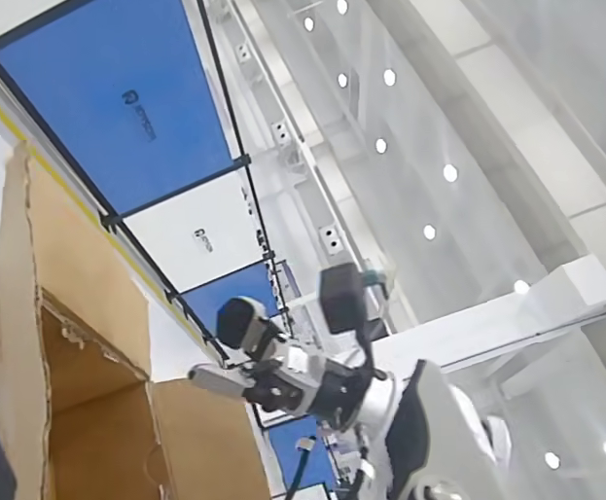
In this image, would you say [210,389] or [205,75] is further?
[205,75]

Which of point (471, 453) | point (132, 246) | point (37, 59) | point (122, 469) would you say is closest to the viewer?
point (471, 453)

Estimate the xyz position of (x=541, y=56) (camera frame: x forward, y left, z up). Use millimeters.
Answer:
(5616, -2335, 1899)

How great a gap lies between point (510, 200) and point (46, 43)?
195.72 inches

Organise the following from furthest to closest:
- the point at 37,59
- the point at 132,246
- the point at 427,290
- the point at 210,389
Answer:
the point at 427,290
the point at 132,246
the point at 37,59
the point at 210,389

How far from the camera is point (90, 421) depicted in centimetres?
53.3

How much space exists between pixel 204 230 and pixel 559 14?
403.3 centimetres

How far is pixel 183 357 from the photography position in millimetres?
3911

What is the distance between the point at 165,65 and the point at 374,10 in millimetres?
4810

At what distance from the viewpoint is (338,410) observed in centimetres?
41.9

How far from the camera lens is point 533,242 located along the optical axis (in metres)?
5.568

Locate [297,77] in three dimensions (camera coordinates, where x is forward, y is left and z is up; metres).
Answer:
(7.599, 0.131, 2.520)

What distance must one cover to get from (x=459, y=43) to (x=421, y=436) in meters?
6.387

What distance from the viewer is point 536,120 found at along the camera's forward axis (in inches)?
216.79

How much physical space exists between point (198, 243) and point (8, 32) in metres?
2.004

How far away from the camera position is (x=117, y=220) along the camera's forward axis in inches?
127.30

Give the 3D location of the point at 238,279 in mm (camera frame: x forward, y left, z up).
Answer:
(4324, 570, -263)

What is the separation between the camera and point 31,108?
2.404 m

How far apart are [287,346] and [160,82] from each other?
2.516 metres

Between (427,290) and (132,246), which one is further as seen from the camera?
(427,290)

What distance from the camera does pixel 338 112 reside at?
7567 mm

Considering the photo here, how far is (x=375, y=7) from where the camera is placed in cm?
667.3

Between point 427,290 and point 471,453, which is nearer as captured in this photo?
point 471,453
